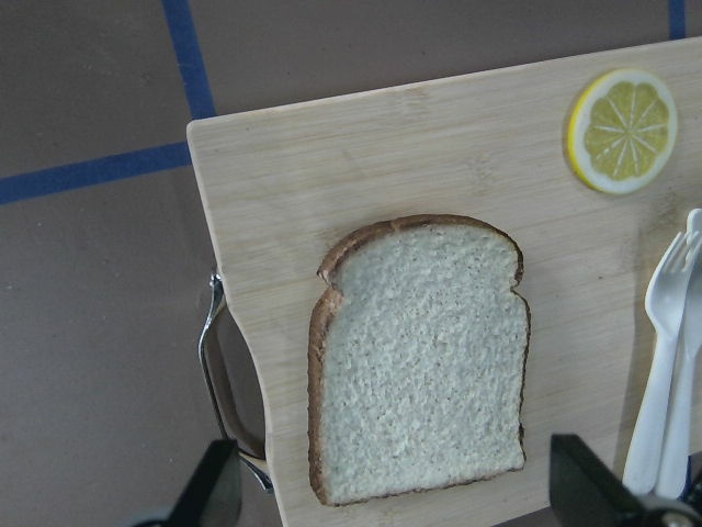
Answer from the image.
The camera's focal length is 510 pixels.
- What's the as-the-crow-flies distance from the lemon slice at (622, 131) to the spot at (533, 200)? Reply in plain English.
- Around 2.1 inches, point to point.
- quick q: the lemon slice at (622, 131) under 4.6 inches from the cam?
- no
- Using depth, how far is the spot at (49, 239) from the spot at (439, 242)? Reply in plain English.
- The distance is about 6.4 inches.
- What's the range from the camera to the spot at (439, 242)? Reply in plain English.
- Approximately 8.7 inches.
- Length of the straight line joining the spot at (268, 385) and the spot at (319, 496)? Reply in plain English.
- They're about 2.3 inches apart.
- If you measured straight from the spot at (478, 309) to the spot at (135, 208) with a ruler, what would you get? Reply in plain English.
- Estimated: 6.2 inches.
- What's the distance to the spot at (533, 200) from the camera position? Reply in plain English.
- It's about 9.5 inches away.
